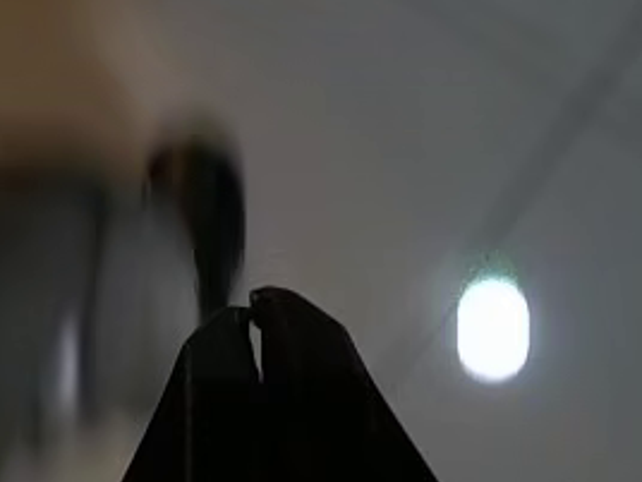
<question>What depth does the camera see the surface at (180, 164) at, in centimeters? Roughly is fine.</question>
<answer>Maybe 60 centimeters.</answer>
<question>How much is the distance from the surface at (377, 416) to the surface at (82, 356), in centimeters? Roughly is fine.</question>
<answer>Best guess: 28 centimeters.</answer>
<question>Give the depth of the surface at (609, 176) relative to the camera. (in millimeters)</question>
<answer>About 615 millimeters.</answer>
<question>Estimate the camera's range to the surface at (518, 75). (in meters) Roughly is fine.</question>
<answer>0.61 meters or so.</answer>
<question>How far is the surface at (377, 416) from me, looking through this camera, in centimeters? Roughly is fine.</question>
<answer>That's 8 centimeters.</answer>
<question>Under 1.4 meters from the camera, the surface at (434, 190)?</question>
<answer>yes</answer>
